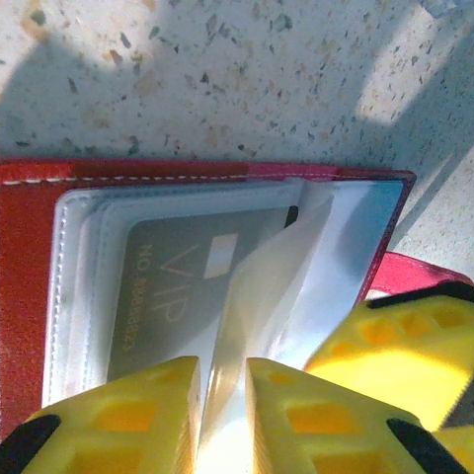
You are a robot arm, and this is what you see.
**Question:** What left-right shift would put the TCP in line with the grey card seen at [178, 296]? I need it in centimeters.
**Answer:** The lateral move that lines the hand up with the grey card seen at [178, 296] is 1.0 cm left.

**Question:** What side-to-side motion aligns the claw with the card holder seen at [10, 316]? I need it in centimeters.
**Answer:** To be in line with the card holder seen at [10, 316], the fingertips should slide 3.6 cm left.

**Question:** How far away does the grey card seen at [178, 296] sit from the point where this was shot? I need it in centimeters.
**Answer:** The grey card seen at [178, 296] appears at a camera distance of 8.5 cm.

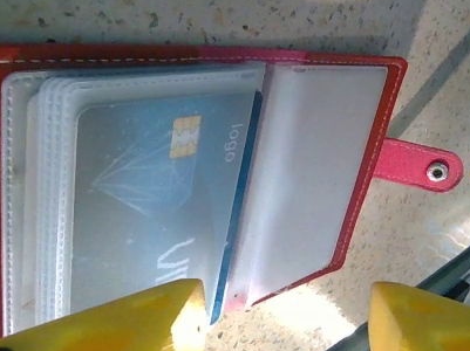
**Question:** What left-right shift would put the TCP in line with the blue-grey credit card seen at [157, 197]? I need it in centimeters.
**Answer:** The lateral move that lines the hand up with the blue-grey credit card seen at [157, 197] is 3.3 cm left.

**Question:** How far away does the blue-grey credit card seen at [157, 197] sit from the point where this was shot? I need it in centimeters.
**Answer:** The blue-grey credit card seen at [157, 197] appears at a camera distance of 11.6 cm.

